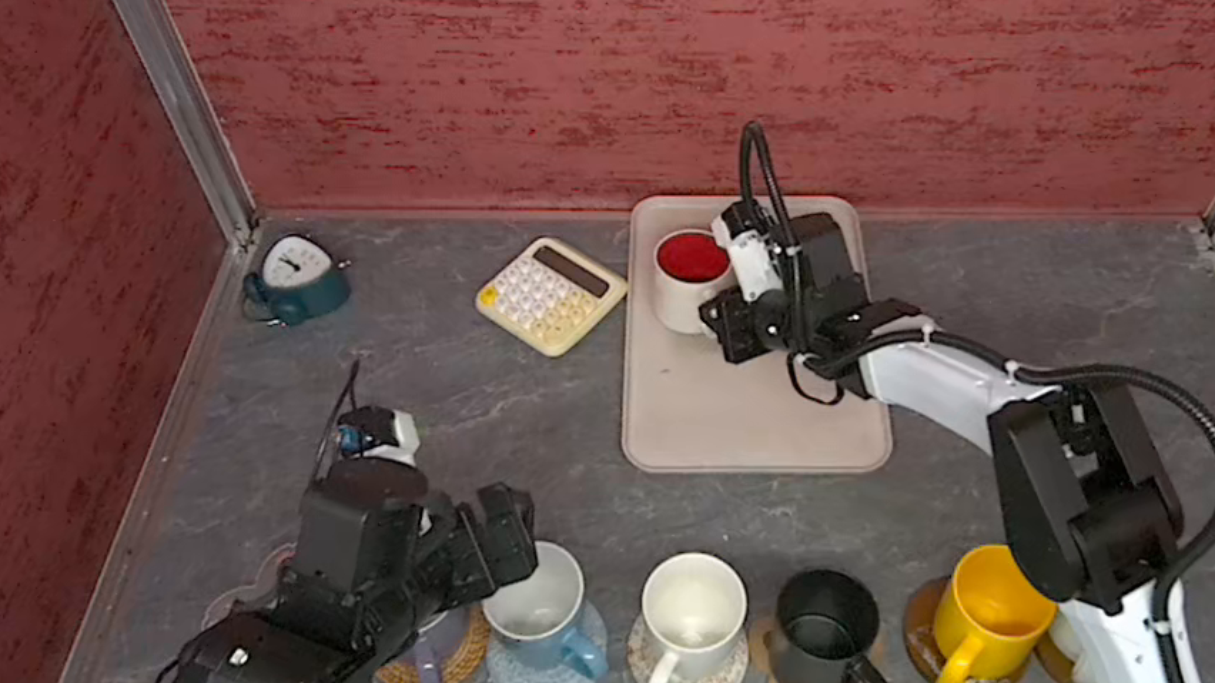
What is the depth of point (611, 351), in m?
1.11
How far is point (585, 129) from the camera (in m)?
1.17
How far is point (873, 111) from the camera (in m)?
1.14
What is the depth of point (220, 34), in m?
1.08
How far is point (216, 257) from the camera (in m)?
1.27
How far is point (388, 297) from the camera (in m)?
1.17
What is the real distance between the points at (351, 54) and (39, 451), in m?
0.49
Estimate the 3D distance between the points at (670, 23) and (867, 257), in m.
0.35
